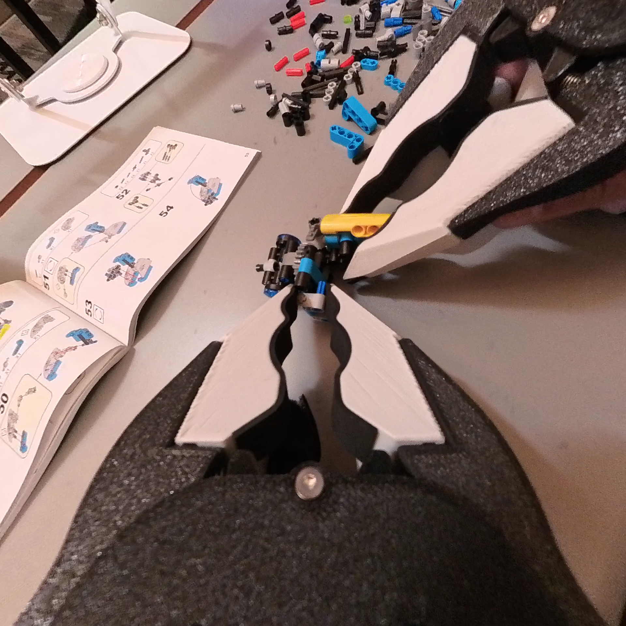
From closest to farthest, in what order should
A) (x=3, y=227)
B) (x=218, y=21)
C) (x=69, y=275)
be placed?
(x=69, y=275)
(x=3, y=227)
(x=218, y=21)

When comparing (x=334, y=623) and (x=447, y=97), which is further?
(x=447, y=97)

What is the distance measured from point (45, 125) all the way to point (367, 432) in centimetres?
45.0

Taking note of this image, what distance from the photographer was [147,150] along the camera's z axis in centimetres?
24.8

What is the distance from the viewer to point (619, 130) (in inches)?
2.65

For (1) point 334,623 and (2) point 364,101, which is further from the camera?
(2) point 364,101

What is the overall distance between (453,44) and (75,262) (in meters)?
0.26

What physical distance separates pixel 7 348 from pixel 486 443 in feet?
0.88

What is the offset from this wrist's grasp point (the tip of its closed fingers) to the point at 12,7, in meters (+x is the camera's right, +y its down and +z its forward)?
(-1.276, -1.279, 0.961)

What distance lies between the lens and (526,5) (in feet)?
0.28

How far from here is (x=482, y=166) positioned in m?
0.09

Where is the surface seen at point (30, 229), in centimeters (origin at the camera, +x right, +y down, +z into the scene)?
(-26.2, -7.8, 24.3)

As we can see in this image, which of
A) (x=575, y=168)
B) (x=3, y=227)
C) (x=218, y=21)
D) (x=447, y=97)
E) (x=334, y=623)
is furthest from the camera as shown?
(x=218, y=21)

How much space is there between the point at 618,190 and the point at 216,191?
0.23m

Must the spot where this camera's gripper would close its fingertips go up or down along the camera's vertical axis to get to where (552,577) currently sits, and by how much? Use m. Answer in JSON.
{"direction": "down", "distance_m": 0.058}

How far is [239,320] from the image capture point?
0.573ft

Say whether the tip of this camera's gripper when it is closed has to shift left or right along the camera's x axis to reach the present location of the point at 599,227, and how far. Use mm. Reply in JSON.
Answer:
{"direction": "right", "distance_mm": 166}

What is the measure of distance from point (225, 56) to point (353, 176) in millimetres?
225

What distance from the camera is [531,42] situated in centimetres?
8.6

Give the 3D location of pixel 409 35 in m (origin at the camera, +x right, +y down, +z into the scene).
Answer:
(0.087, -0.249, 0.236)

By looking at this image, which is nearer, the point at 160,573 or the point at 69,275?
the point at 160,573

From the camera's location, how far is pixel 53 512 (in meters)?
0.15

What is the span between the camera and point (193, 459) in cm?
5.9

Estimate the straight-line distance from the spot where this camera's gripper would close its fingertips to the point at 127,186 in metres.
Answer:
0.21

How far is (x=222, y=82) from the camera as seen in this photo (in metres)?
0.26

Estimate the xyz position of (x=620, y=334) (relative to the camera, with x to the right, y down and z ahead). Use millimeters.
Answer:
(156, 11, 133)

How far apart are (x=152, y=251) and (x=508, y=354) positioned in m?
0.24
